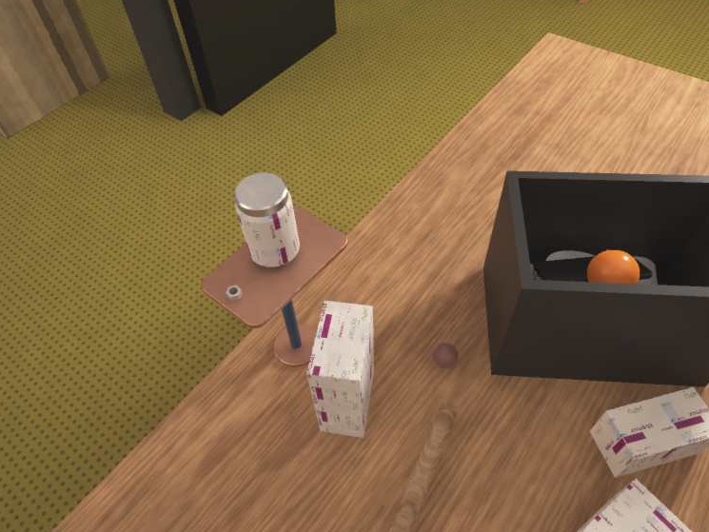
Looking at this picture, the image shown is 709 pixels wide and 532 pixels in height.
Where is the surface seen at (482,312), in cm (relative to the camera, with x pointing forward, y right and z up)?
(87.7, 20.6, -7.5)

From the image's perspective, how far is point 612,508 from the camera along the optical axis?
608 millimetres

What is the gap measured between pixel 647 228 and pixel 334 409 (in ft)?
1.723

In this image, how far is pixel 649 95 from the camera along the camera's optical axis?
1.202m

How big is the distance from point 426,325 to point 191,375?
3.161 ft

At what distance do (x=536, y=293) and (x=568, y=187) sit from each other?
0.649 ft

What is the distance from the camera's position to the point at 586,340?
0.713 m

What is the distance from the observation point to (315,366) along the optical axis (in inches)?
24.80

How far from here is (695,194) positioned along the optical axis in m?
0.748

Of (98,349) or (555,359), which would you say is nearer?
(555,359)

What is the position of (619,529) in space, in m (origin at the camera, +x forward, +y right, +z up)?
(0.595, 0.288, -0.287)

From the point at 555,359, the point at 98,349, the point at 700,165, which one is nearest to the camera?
the point at 555,359

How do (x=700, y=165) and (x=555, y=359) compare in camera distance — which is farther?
(x=700, y=165)

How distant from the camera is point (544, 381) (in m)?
0.801

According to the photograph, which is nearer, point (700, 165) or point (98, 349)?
point (700, 165)

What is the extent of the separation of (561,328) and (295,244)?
1.160 ft

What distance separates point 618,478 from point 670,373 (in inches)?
6.57

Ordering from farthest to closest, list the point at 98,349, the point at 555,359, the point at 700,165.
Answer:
1. the point at 98,349
2. the point at 700,165
3. the point at 555,359

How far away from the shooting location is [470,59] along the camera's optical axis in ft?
8.299

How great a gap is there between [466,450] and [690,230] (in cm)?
45.6

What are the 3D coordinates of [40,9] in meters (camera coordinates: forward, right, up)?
(2.180, -1.256, 1.027)

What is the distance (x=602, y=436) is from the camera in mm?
720

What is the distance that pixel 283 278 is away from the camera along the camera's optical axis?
66.5 centimetres
